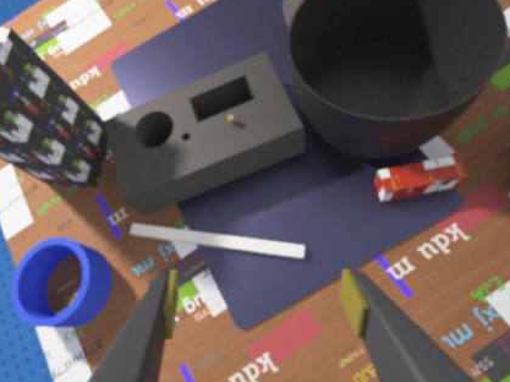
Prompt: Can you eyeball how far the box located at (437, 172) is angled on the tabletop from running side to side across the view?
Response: Approx. 10 degrees.

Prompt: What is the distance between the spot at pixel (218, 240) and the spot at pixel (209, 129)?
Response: Approx. 12.0 centimeters.

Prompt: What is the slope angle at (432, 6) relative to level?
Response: Approx. 84 degrees.

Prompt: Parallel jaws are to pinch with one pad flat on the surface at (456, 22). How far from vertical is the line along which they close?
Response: Approx. 84 degrees.

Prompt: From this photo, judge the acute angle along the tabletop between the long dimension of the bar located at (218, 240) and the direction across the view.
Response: Approx. 9 degrees.

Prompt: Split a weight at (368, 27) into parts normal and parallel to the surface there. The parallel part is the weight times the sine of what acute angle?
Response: Approx. 77 degrees.

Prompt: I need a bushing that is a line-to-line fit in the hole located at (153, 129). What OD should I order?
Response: Approx. 4.7 centimeters.

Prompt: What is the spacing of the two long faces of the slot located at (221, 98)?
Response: Approx. 3.5 centimeters.

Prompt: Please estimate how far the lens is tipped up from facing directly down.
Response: Approx. 22 degrees.

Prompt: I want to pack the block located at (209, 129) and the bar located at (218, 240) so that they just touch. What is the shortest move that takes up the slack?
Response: Approx. 1.2 centimeters.

